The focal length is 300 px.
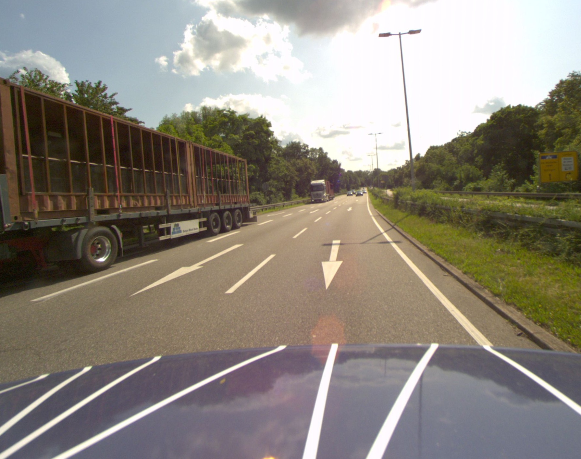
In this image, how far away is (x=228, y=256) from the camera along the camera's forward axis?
897 cm

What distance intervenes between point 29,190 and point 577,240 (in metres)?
9.91

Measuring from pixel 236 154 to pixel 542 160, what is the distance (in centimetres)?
3281

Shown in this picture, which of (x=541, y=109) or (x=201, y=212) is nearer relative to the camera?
(x=201, y=212)

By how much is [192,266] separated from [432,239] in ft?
21.5

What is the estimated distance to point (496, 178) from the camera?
35.8 m

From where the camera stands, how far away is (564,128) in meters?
33.6

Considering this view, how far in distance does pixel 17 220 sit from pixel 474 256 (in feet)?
29.0

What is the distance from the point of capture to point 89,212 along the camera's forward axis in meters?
7.60

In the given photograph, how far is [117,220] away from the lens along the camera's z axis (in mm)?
8420

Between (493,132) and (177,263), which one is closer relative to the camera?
(177,263)

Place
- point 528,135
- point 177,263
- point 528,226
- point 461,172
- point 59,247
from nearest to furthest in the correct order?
point 528,226 → point 59,247 → point 177,263 → point 461,172 → point 528,135

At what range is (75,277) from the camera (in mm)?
7692

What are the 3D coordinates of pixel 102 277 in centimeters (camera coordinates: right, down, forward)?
(-434, 107, 796)

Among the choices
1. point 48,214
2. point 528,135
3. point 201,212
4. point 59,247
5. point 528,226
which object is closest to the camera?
point 528,226

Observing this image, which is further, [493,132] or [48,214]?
[493,132]

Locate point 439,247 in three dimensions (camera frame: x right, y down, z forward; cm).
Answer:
(380, 46, 708)

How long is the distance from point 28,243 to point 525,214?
11051 millimetres

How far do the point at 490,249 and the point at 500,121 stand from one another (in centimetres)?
6195

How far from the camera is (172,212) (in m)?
10.7

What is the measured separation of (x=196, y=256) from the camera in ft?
31.6

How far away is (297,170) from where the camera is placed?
6466 centimetres

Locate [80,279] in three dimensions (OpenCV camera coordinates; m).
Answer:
(-4.72, 1.08, 7.81)
